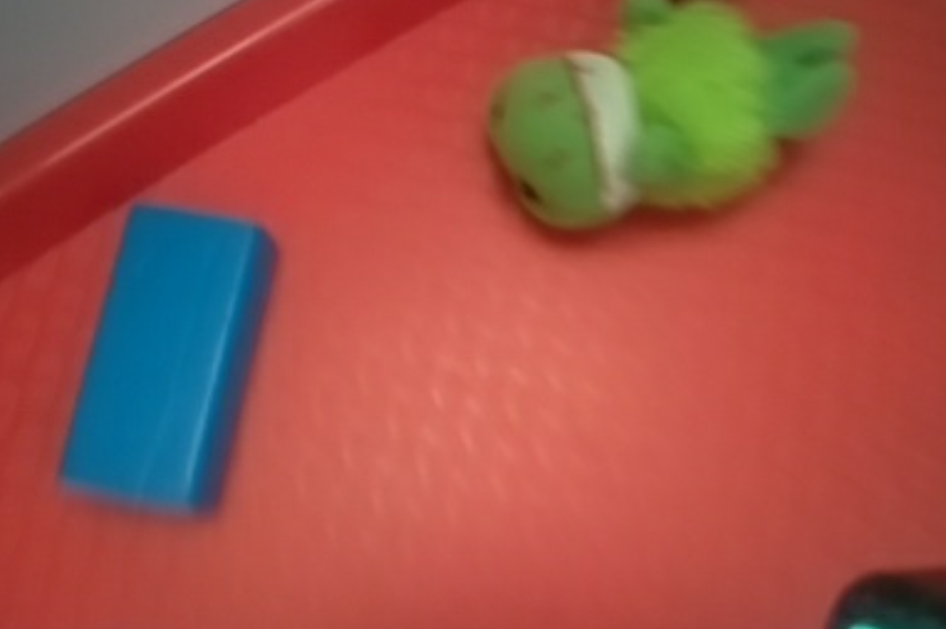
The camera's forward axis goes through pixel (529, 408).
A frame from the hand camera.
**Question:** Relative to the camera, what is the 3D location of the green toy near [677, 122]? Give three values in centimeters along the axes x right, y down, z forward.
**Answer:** (2.8, -5.5, 15.7)

